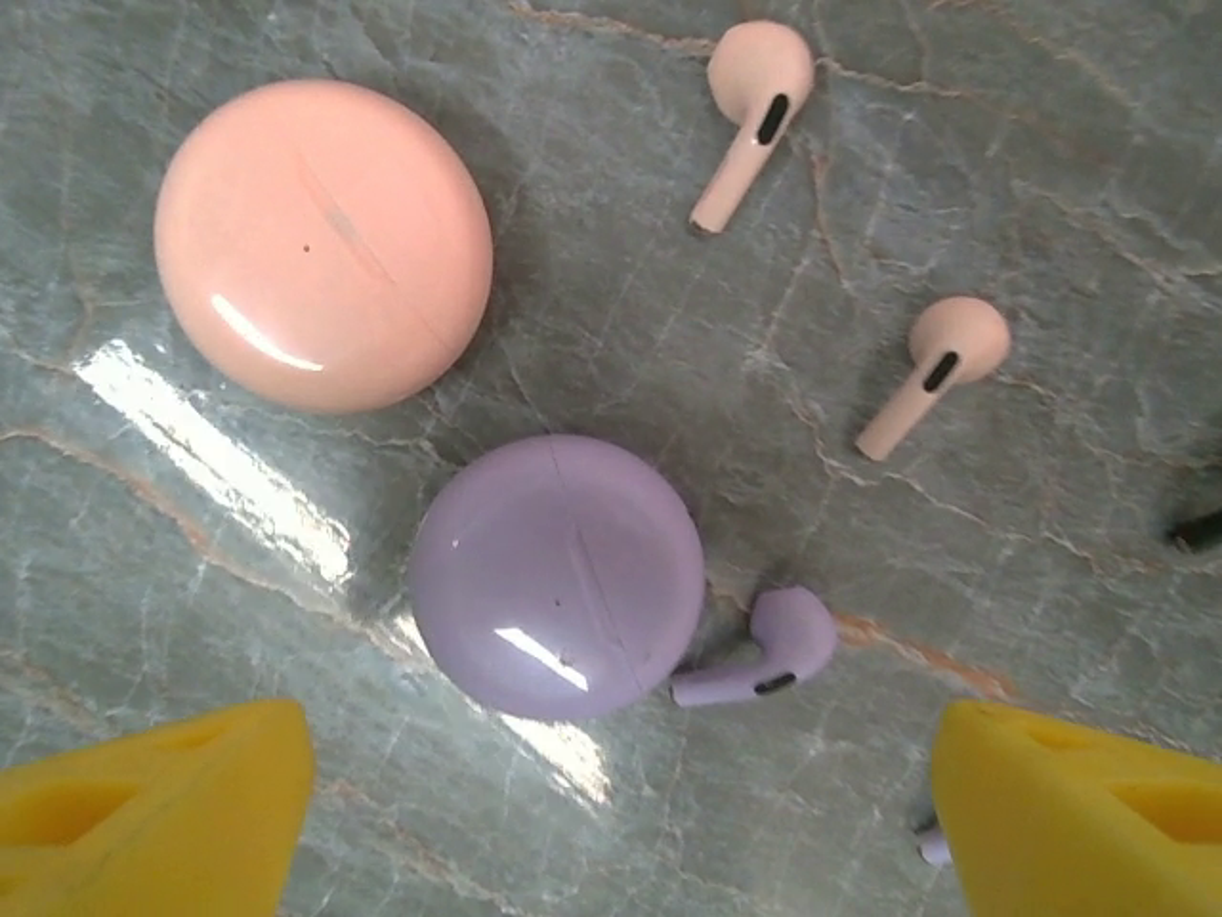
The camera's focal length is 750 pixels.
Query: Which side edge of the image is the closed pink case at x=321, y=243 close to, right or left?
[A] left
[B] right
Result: [A] left
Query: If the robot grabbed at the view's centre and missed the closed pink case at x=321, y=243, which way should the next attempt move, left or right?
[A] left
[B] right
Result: [A] left
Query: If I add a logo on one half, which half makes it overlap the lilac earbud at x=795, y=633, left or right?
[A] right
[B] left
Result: [A] right
